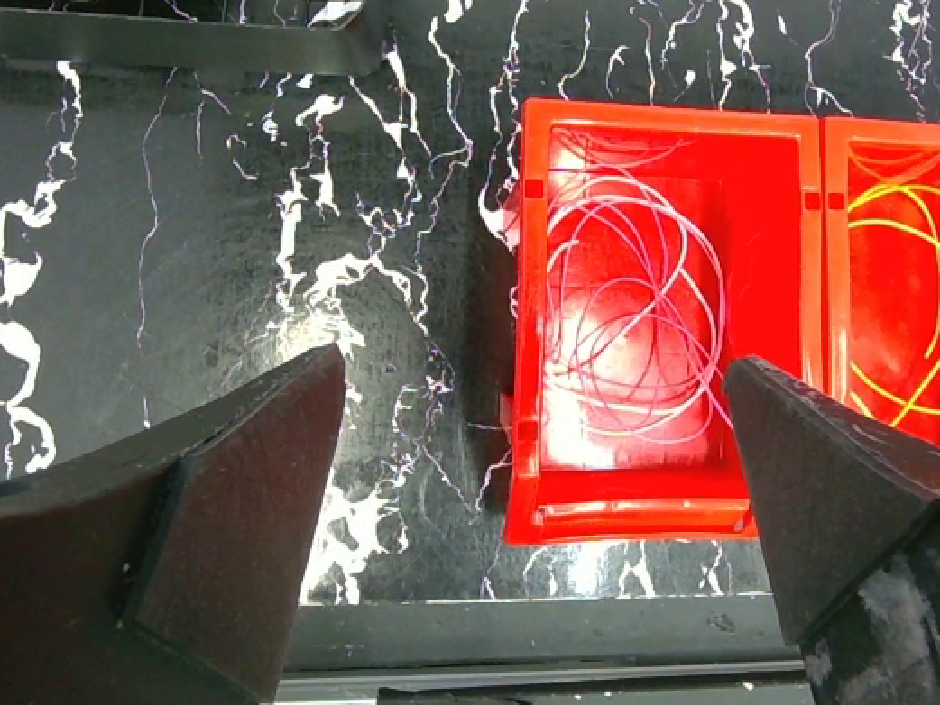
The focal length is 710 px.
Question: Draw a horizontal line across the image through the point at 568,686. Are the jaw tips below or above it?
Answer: above

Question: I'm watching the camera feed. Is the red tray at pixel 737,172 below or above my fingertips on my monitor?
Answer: above

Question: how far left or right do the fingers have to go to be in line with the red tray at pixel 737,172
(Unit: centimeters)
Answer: right: 8.7cm

